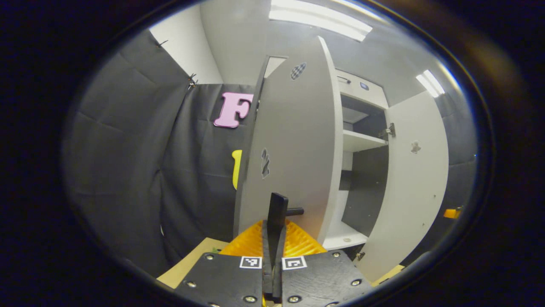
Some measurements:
Point [176, 218] closer than 220 mm to the lens?
Answer:
No
is the camera less than 1000 mm away from point [204, 89]
Answer:
Yes
I'd like the distance from the camera to point [220, 166]. I need it in millimeters. Roughly is fine.
Answer:
613
Tell me the distance from the viewpoint to point [225, 205]. I need it in millimeters. Roughly is fine.
Answer:
601
